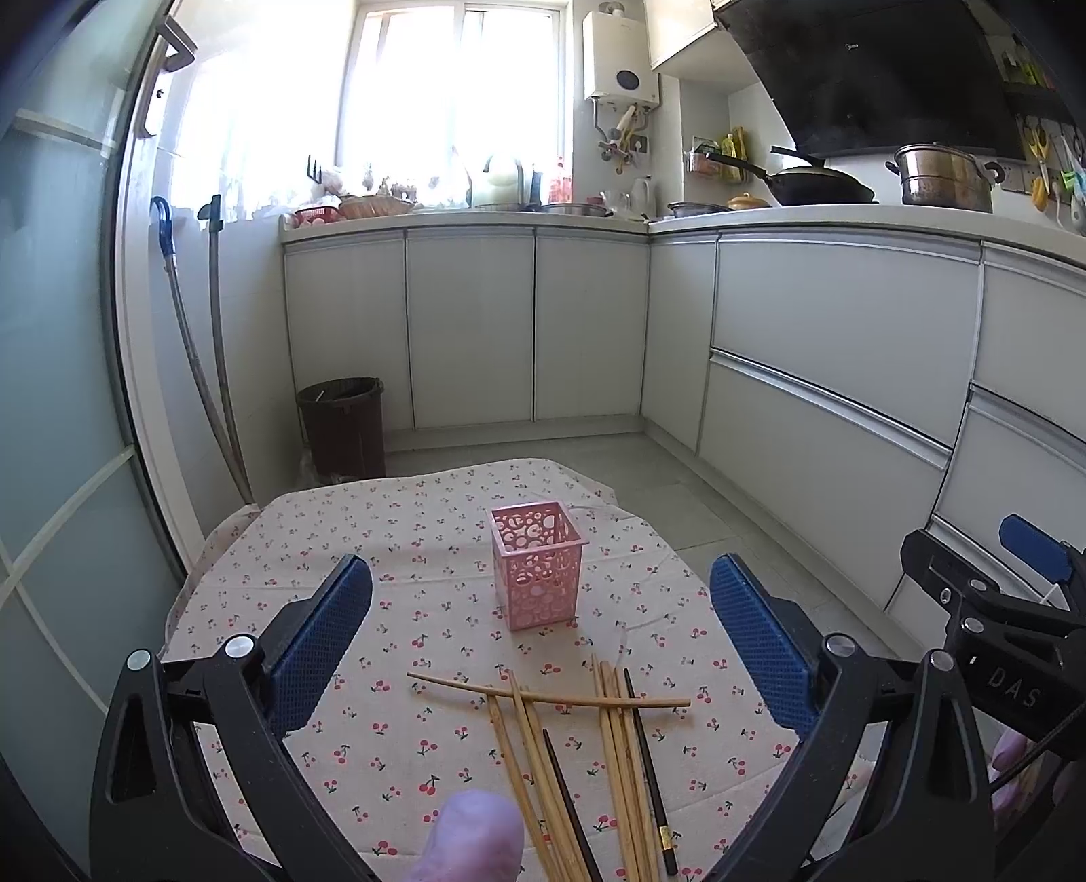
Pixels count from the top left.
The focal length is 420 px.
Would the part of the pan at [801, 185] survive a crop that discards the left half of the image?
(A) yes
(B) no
A
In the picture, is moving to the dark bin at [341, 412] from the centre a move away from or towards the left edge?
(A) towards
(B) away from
A
